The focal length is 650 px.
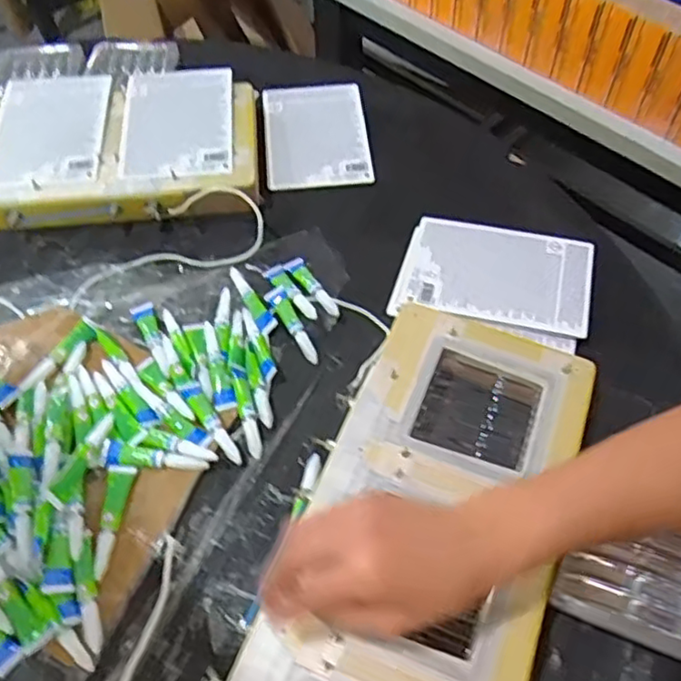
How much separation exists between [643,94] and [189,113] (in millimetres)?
507

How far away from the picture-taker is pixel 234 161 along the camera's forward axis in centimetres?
66.0

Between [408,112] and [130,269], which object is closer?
[130,269]

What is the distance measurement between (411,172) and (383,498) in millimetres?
447

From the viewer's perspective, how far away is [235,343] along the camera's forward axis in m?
0.566

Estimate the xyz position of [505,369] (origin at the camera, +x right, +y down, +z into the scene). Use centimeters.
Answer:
(13.5, 2.3, 52.7)

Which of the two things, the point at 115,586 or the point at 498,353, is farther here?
the point at 498,353

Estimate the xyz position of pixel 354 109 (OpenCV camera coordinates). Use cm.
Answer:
(1.6, -26.9, 74.7)

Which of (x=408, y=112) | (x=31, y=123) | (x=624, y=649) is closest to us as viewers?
(x=624, y=649)

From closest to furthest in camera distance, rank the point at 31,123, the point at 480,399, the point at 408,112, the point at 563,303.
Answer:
the point at 480,399 < the point at 563,303 < the point at 31,123 < the point at 408,112

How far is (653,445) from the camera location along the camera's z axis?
0.375 meters

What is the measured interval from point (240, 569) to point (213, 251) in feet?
1.020

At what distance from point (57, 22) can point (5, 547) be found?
2.223 meters

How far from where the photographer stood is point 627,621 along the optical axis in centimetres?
43.7

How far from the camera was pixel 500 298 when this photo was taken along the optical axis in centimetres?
59.1

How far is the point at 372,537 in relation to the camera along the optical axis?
1.129 feet

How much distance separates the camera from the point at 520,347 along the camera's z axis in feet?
1.760

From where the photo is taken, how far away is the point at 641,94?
72.4 centimetres

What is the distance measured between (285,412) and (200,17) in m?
1.398

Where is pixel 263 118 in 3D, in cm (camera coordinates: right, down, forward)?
(-8.9, -25.7, 74.6)

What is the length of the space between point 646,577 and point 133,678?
35.7 cm

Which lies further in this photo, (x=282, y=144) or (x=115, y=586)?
(x=282, y=144)

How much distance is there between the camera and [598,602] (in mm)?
446
